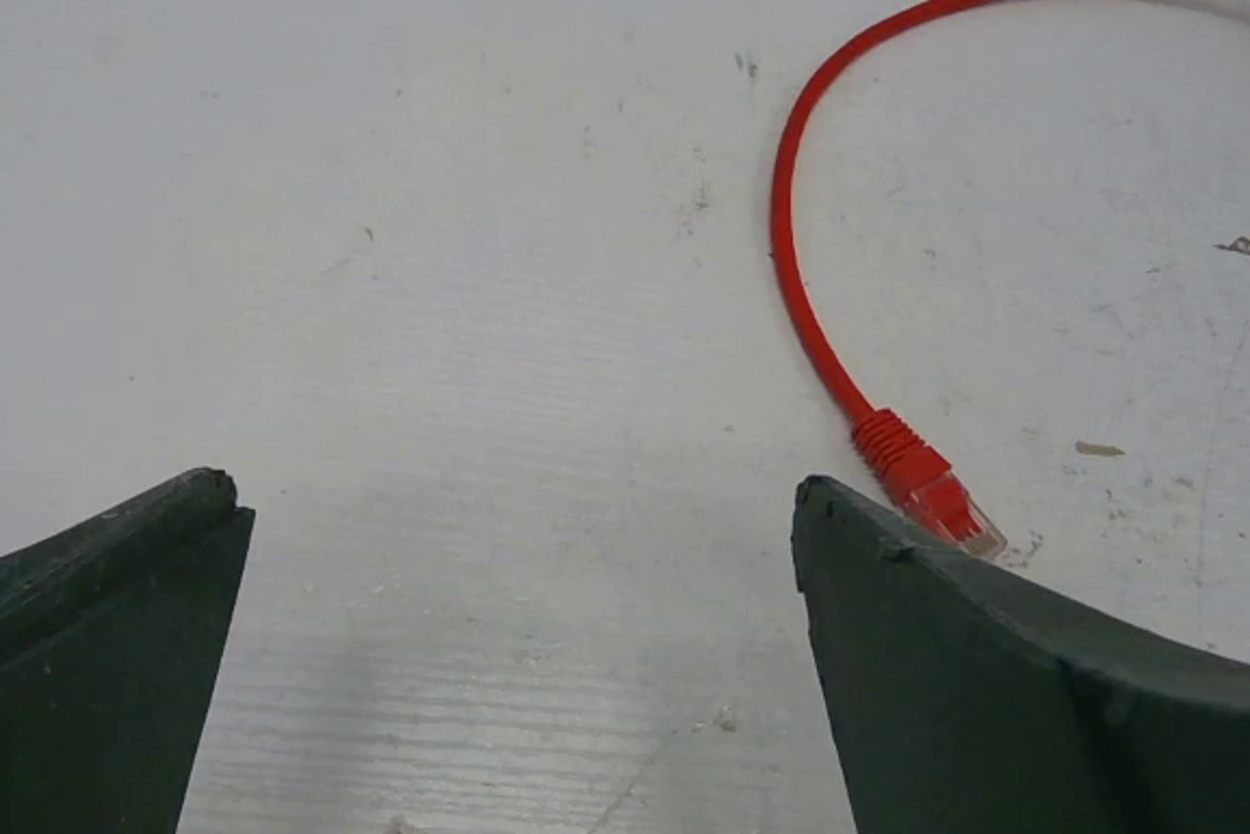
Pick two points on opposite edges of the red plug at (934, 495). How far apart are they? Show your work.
True size ≈ 4.4 cm
Edge pixels: (859, 420), (994, 555)
Size in the image = sqrt((994 - 859)^2 + (555 - 420)^2) = 191 px
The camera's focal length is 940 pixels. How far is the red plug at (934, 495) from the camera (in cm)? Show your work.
Depth = focal length * true size / size in the image = 940 * 4.4 / 191 = 21.7 cm
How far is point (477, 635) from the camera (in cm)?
21.2
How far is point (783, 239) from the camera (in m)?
0.266
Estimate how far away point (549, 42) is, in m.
0.306
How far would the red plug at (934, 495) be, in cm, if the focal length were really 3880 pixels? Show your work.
Depth = focal length * true size / size in the image = 3880 * 4.4 / 191 = 89.4 cm
